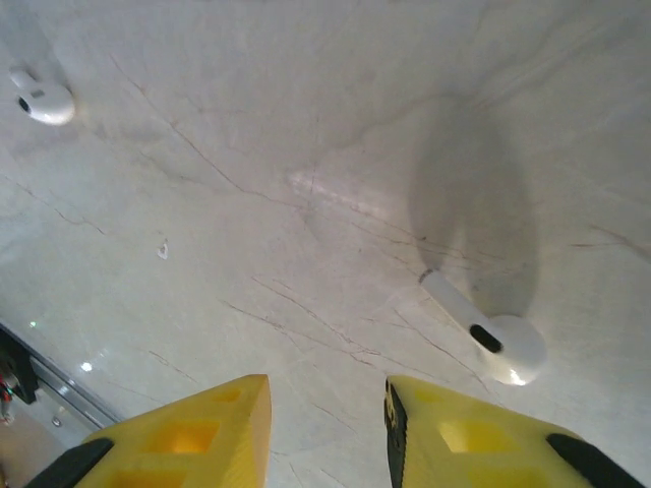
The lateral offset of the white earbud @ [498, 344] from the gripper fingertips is 3.9 centimeters to the right.
